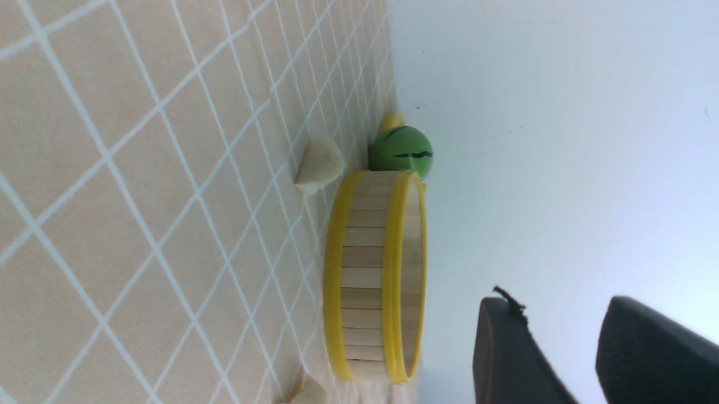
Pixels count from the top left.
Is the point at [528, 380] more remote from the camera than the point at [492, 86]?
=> No
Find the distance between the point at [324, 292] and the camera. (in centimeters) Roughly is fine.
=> 47
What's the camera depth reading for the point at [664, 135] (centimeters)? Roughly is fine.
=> 78
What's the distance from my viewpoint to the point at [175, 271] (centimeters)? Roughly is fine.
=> 26
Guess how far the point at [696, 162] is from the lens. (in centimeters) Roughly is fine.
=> 79
